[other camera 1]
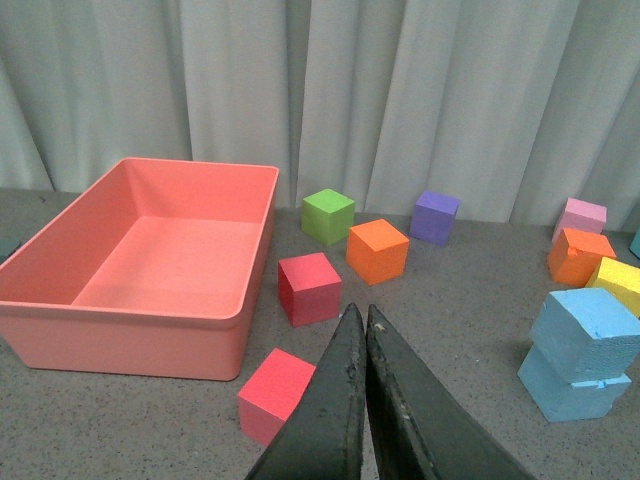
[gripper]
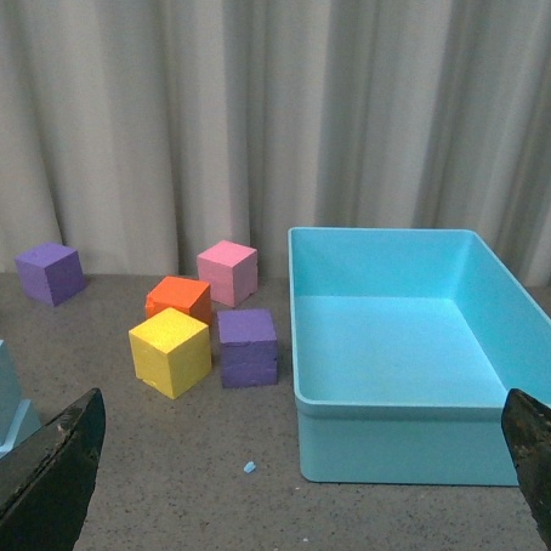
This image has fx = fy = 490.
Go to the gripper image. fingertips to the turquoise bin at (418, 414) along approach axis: 18.4 cm
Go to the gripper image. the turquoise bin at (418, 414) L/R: right
